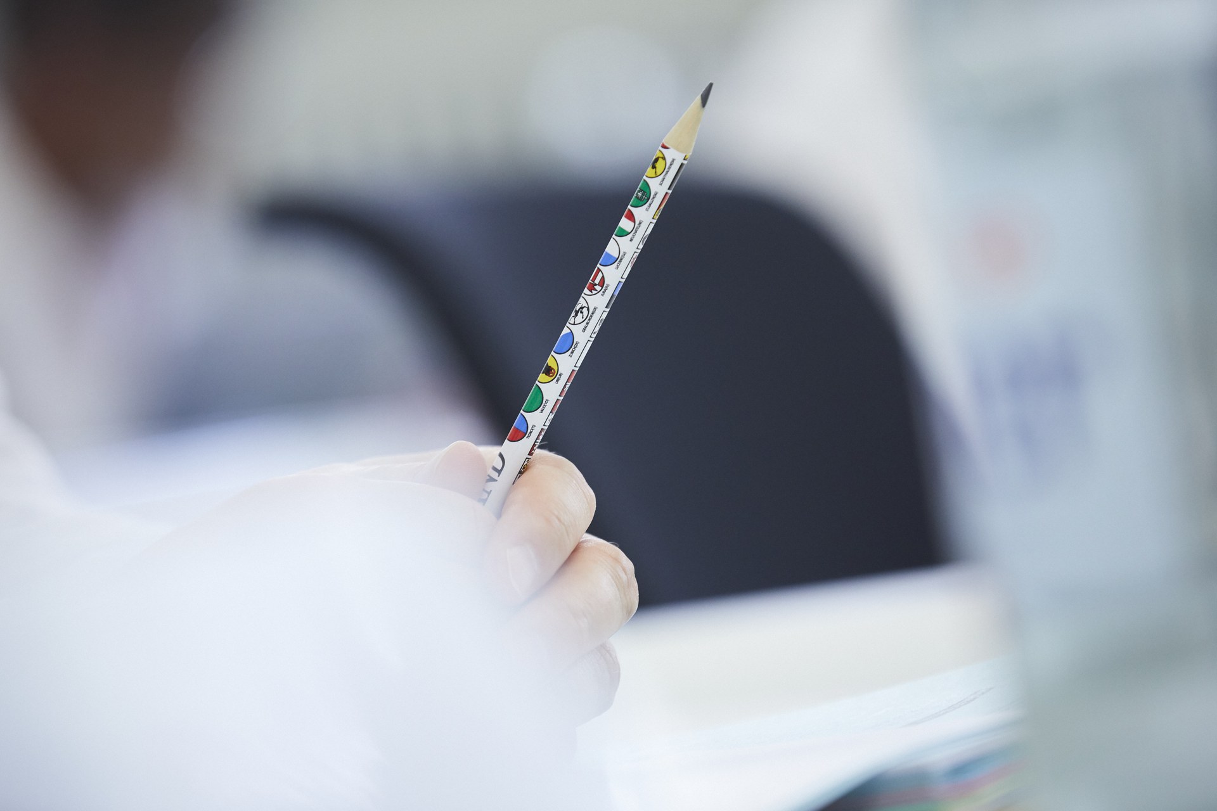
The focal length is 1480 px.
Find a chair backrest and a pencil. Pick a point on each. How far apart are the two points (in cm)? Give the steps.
Chair backrest: pixel (683, 375), depth ≈ 89.9 cm
Pencil: pixel (592, 305), depth ≈ 38.7 cm
Difference in the image plane ≈ 5.0 cm
Depth difference = 89.9 - 38.7 = 51.2 cm
Distance = sqrt(difference in the image plane^2 + depth difference^2) = sqrt(5.0^2 + 51.2^2) = 51.4 cm
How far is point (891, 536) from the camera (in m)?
0.93
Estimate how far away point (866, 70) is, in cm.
118.1
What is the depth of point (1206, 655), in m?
0.41
